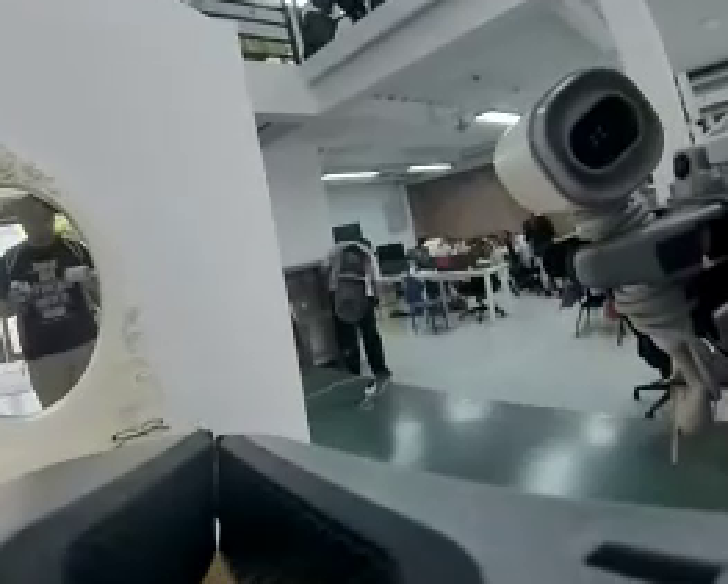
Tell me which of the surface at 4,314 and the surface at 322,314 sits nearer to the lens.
the surface at 4,314
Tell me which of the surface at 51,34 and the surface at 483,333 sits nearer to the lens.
the surface at 51,34
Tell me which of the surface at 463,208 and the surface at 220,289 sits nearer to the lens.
the surface at 220,289
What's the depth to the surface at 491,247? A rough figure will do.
6.2 metres
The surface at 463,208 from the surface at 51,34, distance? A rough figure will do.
6.5 metres
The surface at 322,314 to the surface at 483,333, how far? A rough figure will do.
2.3 metres
